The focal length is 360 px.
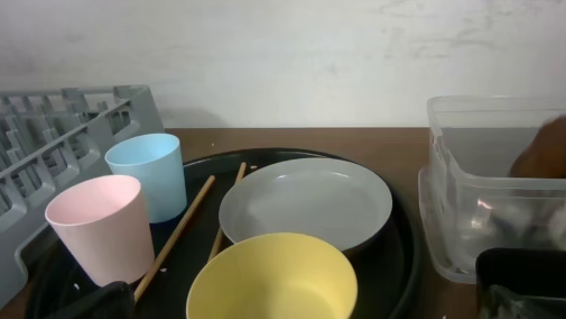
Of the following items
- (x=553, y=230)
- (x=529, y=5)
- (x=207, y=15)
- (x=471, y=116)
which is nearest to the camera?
(x=553, y=230)

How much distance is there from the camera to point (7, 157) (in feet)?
2.018

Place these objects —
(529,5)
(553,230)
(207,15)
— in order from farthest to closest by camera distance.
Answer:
1. (207,15)
2. (529,5)
3. (553,230)

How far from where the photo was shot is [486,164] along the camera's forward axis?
17.24 inches

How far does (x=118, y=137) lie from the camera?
0.509m

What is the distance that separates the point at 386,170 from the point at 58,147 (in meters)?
0.395

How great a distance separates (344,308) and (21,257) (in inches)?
12.71

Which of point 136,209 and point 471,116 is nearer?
point 136,209

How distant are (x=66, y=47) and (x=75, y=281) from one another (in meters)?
0.494

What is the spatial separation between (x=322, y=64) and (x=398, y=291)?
392 mm

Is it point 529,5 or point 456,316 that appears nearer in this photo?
point 456,316

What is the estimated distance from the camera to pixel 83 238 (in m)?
0.299

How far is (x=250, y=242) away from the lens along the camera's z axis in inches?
11.59

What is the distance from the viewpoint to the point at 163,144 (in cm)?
41.9

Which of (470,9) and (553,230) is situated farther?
(470,9)

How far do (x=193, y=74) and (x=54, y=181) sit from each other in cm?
30.8

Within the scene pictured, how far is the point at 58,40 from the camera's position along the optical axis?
680mm

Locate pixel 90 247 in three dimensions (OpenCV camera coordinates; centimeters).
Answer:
(-15.8, 7.3, 30.6)

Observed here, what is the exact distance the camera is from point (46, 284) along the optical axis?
342 millimetres

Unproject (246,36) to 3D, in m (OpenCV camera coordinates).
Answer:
(-0.059, -0.198, 0.597)

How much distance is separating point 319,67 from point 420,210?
29.8cm

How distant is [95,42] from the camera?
664 millimetres

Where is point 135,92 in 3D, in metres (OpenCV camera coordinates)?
(-0.236, -0.107, 0.601)
